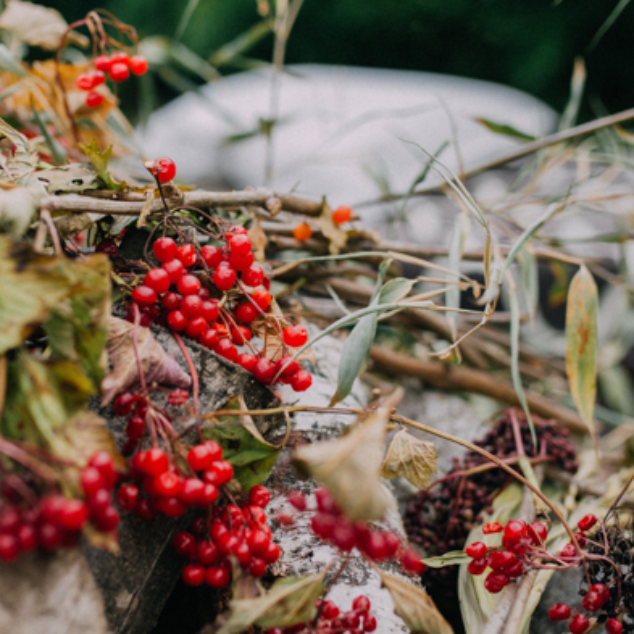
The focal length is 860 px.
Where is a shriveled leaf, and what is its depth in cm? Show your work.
Location: (583, 344)
Edge pixels: (581, 266), (589, 429)
Size in pixels = sqrt((589 - 581)**2 + (429 - 266)**2) = 163 px
Actual size ~ 8.3 cm
Distance from the camera = focal length * actual size / size in pixels = 860 * 8.3 / 163 = 43.8 cm
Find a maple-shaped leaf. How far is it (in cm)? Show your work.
Location: (137, 360)
Edge pixels: (107, 342), (189, 386)
Size in pixels = sqrt((189 - 107)**2 + (386 - 342)**2) = 93 px
Actual size ~ 3.7 cm
Distance from the camera = focal length * actual size / size in pixels = 860 * 3.7 / 93 = 34.2 cm
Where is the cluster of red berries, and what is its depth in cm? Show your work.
Location: (213, 310)
Edge pixels: (154, 250), (310, 379)
Size in pixels = sqrt((310 - 154)**2 + (379 - 250)**2) = 202 px
Actual size ~ 9.0 cm
Distance from the camera = focal length * actual size / size in pixels = 860 * 9.0 / 202 = 38.3 cm
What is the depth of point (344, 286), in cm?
54.6
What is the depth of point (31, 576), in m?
0.293
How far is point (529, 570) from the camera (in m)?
0.381
